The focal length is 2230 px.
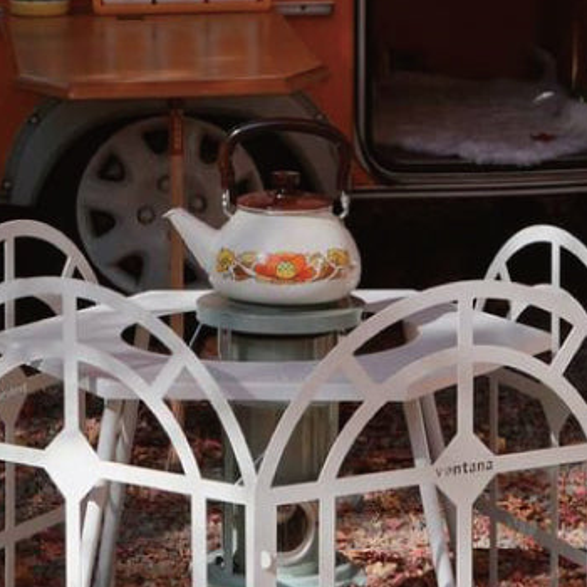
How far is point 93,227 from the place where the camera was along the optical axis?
6148 millimetres

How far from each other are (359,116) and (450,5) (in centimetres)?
230

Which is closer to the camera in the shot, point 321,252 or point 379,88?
point 321,252

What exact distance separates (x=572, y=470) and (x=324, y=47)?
4.65 ft

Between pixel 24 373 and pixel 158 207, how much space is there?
1739mm

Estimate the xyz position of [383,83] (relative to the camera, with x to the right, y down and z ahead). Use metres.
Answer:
(0.31, -0.73, 7.68)

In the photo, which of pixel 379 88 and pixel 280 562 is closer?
pixel 280 562

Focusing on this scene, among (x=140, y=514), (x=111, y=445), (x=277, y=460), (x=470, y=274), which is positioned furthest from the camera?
(x=470, y=274)

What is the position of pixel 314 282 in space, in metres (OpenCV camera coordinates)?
(0.03, -0.02, 3.69)

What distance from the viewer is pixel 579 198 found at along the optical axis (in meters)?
8.14

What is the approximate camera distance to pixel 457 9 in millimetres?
8389

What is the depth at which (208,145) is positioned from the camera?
610cm

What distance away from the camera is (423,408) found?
3943mm

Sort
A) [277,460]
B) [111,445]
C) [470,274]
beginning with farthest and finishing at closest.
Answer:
[470,274]
[111,445]
[277,460]

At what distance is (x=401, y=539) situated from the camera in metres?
5.00

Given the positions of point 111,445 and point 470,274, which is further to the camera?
point 470,274

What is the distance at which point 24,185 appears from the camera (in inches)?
236

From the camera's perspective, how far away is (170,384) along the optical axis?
3432mm

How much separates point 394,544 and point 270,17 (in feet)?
5.60

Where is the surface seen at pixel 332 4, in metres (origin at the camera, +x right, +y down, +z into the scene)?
(0.11, -0.80, 6.17)

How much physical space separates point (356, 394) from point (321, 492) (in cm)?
17

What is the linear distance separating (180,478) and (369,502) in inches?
74.9

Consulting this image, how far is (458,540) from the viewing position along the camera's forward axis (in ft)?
11.5
